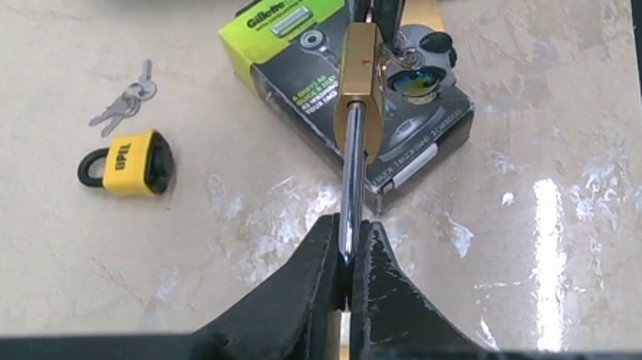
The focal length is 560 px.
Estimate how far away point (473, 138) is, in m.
0.442
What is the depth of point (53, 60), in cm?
48.3
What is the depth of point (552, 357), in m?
0.034
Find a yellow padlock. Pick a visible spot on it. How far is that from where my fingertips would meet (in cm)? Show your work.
Where the fingertips would meet: pixel (351, 234), depth ≈ 14.8 cm
Yellow padlock: pixel (138, 159), depth ≈ 40.5 cm
Forward = object depth − fingertip depth = 40.5 − 14.8 = 25.7 cm
Right of the fingertips ≈ -16.9 cm
Down from the fingertips ≈ -1.2 cm
Distance = √(forward² + right² + down²) = √(25.7² + (-16.9)² + (-1.2)²) = 30.8 cm
